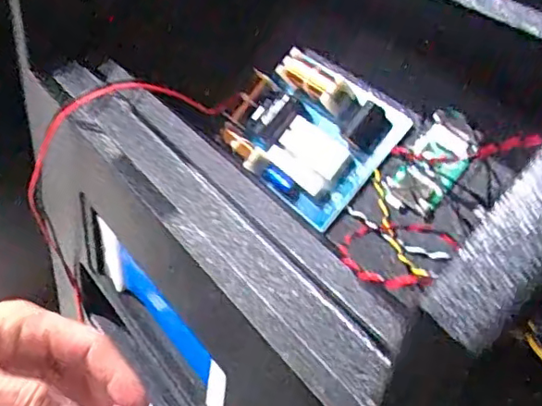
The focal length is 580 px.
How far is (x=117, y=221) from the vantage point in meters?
0.452

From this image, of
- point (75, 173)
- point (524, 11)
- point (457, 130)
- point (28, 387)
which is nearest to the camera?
point (28, 387)

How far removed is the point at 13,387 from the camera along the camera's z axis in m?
0.278

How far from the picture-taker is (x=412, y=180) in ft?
1.473

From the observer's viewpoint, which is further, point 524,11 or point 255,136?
point 255,136

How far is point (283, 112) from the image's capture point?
20.45 inches

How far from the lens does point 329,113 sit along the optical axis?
49.5cm

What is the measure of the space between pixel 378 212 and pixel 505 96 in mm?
126

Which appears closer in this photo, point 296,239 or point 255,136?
point 296,239

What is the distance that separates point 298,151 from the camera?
19.63 inches

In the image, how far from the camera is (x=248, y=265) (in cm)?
33.7

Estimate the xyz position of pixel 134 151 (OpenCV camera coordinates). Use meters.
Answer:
(-0.097, -0.037, 0.414)

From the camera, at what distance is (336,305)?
310 mm

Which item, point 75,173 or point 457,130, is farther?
point 75,173

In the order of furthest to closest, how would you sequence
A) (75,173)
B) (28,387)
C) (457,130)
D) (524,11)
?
(75,173)
(457,130)
(524,11)
(28,387)

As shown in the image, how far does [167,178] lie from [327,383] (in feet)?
0.579

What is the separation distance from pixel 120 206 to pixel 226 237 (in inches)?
4.82

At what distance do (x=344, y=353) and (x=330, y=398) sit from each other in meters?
0.023

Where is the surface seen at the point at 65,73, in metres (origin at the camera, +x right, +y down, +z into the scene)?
(-0.174, -0.109, 0.490)

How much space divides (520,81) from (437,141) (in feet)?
0.287

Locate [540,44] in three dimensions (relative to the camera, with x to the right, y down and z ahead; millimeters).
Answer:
(150, -88, 321)

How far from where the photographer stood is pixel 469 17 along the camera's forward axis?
356mm
